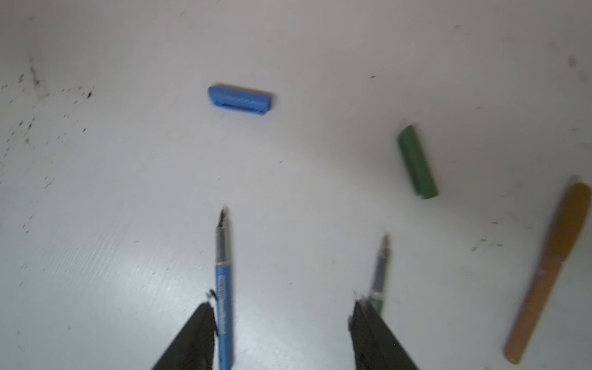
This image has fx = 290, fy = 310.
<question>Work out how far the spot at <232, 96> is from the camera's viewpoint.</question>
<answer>9.8 inches</answer>
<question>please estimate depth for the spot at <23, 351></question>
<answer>10.3 inches</answer>
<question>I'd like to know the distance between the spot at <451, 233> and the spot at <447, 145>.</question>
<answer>2.7 inches</answer>
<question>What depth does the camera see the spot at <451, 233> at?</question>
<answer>9.7 inches</answer>
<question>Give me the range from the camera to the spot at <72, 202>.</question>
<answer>10.4 inches</answer>
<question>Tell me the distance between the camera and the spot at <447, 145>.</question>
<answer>9.8 inches</answer>
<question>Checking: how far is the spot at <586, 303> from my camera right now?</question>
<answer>9.4 inches</answer>
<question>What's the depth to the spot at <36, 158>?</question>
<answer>10.5 inches</answer>
